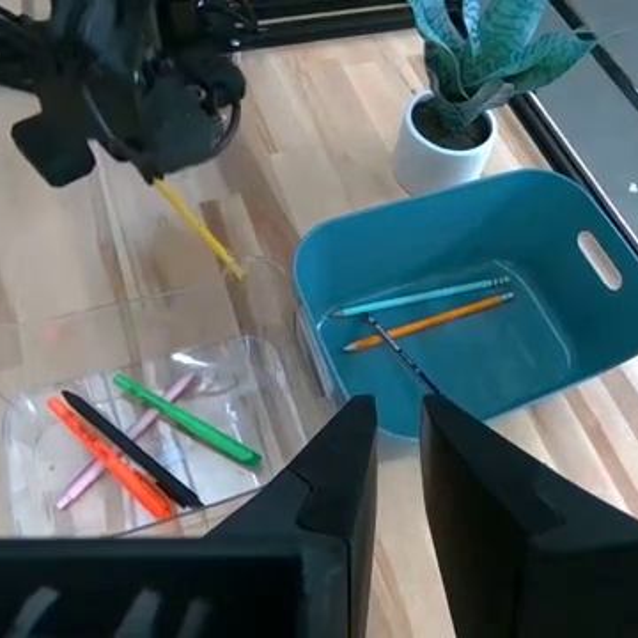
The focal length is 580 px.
**Question:** How far left/right must the TCP travel to sit in line with the orange pencil at pixel 137,484? Report lengths in centimeters. Answer in JSON. Count right as positive.
**Answer:** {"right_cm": -17.9}

**Question:** vertical offset, wrist-cam image, gripper line to the orange pencil at pixel 137,484
Report lengths in centimeters. Answer in JSON. Positive means up.
**Answer:** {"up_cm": -22.1}

**Question:** What is the remaining forward travel for the fingers to reach the orange pencil at pixel 137,484? Report lengths in centimeters. Answer in JSON.
**Answer:** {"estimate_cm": 27.8}

